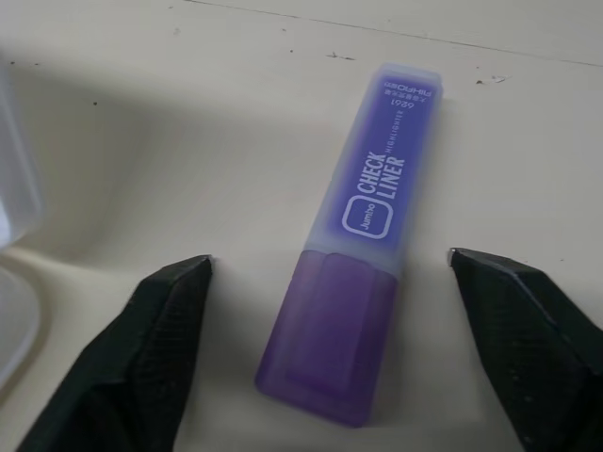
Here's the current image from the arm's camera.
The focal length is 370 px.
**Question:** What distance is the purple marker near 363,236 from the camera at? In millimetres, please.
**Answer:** 94 mm.

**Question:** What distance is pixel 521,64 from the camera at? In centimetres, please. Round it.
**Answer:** 16 cm.

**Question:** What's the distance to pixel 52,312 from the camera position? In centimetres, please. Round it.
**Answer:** 10 cm.

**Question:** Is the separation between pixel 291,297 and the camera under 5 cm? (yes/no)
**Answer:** No.

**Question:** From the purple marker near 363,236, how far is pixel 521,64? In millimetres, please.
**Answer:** 124 mm.

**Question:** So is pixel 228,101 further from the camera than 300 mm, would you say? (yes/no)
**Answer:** No.

